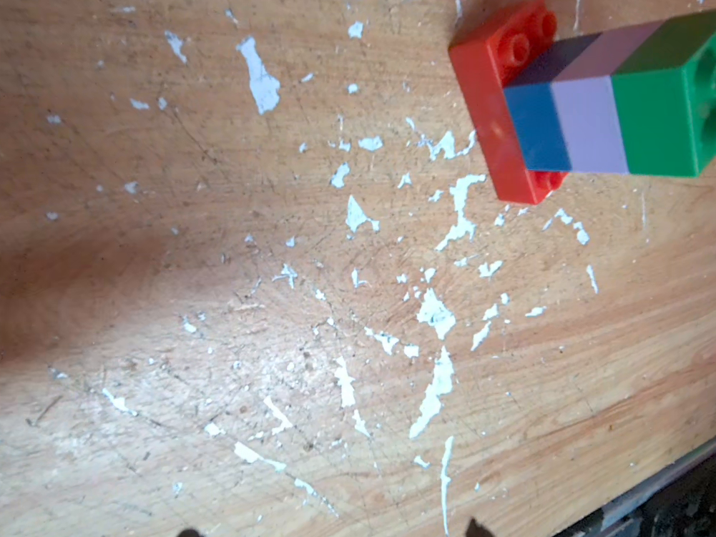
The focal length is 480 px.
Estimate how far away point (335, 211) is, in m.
0.166
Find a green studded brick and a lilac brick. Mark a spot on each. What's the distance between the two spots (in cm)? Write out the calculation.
Green studded brick: at (686, 98), depth ≈ 12.6 cm
Lilac brick: at (581, 89), depth ≈ 14.8 cm
Difference in the image plane ≈ 1.9 cm
Depth difference = 14.8 − 12.6 = 2.2 cm
Distance = √(difference in the image plane² + depth difference²) = √(1.9² + 2.2²) = 2.9 cm
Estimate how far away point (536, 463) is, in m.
0.261
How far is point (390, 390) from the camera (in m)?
0.195
